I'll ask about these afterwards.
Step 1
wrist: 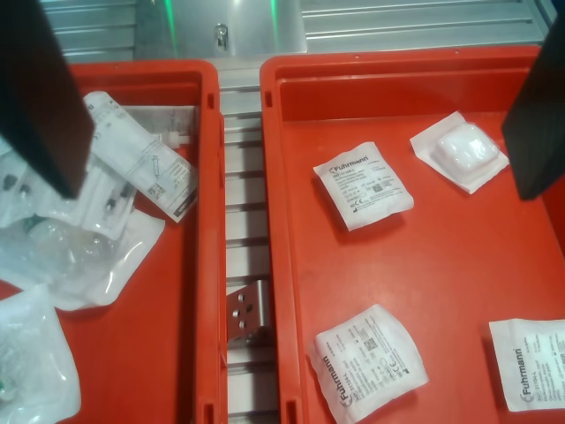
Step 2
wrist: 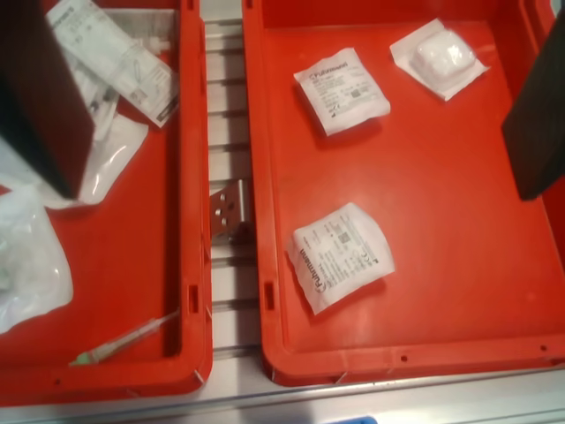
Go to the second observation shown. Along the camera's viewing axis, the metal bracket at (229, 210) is 48 centimeters out.
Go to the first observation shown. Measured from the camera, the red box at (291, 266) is 42 centimeters away.
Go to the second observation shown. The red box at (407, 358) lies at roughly 38 centimeters from the camera.
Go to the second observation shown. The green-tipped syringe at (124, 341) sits 45 centimeters from the camera.
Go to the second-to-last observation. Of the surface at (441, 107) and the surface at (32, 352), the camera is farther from the surface at (441, 107).
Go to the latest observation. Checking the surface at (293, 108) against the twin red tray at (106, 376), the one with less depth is the twin red tray at (106, 376).
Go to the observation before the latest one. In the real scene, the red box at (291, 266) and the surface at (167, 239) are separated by 15 centimeters, point to point.
